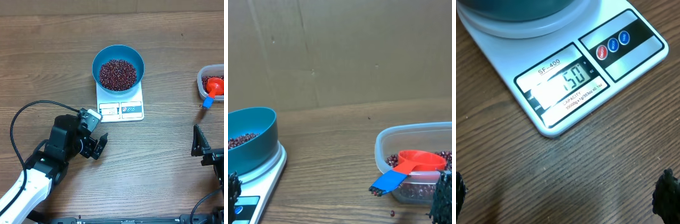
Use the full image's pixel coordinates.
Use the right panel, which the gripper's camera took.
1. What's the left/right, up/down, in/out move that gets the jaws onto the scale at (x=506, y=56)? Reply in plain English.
The TCP reaches the scale at (x=506, y=56) after a tool-frame translation of 5.2 centimeters left, 3.7 centimeters up and 12.0 centimeters forward.
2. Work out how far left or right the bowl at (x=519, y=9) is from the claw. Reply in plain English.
The off-center distance of the bowl at (x=519, y=9) from the gripper centerline is 3.4 centimeters left.
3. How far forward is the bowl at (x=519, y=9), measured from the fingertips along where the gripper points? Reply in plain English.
Counting only the direction the gripper points, the bowl at (x=519, y=9) is ahead of the jaw tips by 10.6 centimeters.
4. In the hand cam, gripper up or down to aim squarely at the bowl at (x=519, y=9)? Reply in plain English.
Judging by the wrist camera, the tool tip reaches alignment with the bowl at (x=519, y=9) by moving up.
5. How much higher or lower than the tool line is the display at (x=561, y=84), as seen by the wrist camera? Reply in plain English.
The up/down offset of the display at (x=561, y=84) from the tool axis, in the gripper's frame, is 1.6 centimeters up.
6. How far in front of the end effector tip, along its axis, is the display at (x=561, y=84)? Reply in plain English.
The display at (x=561, y=84) lies ahead of the gripper tips, along the gripper axis, by 10.1 centimeters.
